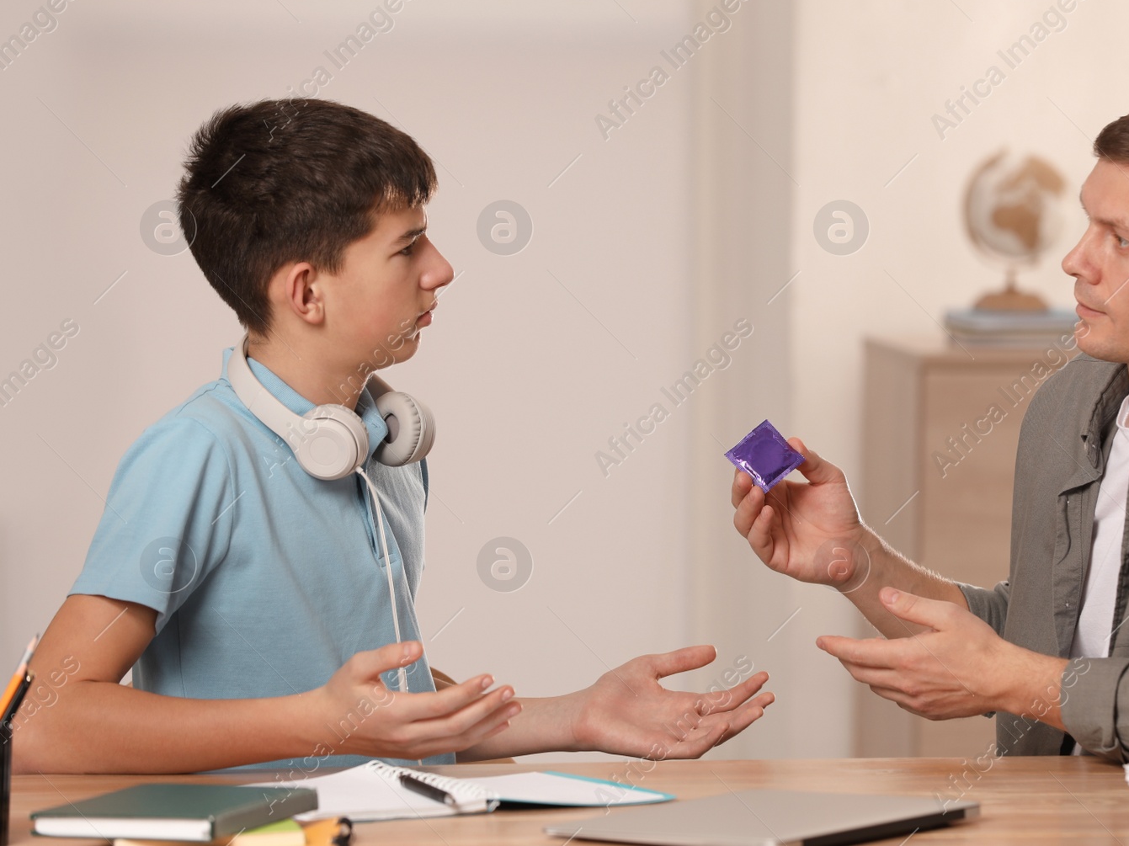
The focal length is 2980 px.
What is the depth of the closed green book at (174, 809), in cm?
227.1
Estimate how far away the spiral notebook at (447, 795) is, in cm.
237.0
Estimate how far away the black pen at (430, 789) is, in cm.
236.5
